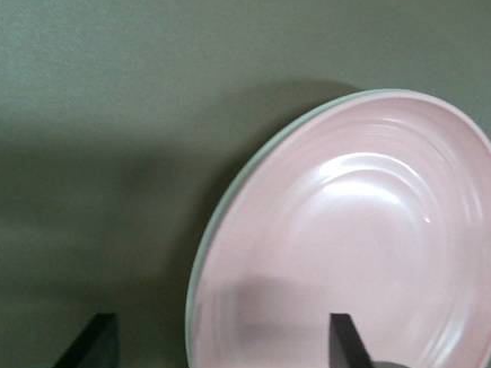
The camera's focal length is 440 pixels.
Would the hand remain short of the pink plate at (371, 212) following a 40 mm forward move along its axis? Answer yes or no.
Yes
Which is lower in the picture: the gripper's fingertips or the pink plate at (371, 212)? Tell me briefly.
The gripper's fingertips are lower in the picture.
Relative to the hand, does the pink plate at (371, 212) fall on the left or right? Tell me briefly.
With respect to the fingers, the pink plate at (371, 212) is located on the right.
